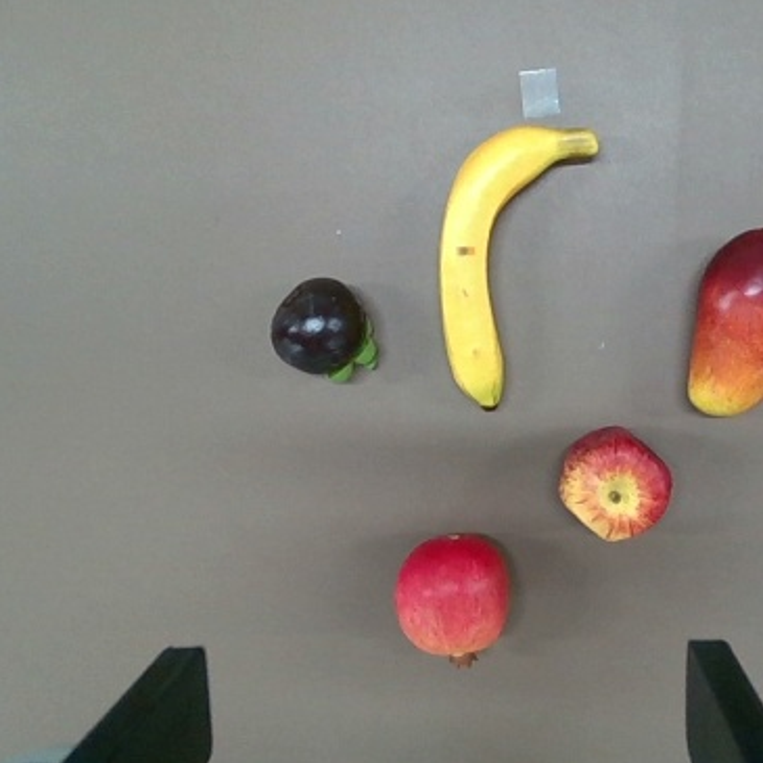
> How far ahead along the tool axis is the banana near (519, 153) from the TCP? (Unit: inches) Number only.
14.1
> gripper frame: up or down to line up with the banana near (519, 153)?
up
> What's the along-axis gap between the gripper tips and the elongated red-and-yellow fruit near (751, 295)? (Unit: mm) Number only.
326
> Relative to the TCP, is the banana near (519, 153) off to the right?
yes
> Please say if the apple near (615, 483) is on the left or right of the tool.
right
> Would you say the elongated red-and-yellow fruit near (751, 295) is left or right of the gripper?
right
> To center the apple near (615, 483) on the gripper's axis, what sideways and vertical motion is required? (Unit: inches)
right 3.1, down 1.8
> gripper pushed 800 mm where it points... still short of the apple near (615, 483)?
no
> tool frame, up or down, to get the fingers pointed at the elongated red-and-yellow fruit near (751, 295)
up
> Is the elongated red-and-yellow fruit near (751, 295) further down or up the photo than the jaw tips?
up
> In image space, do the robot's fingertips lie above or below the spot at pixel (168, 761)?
above
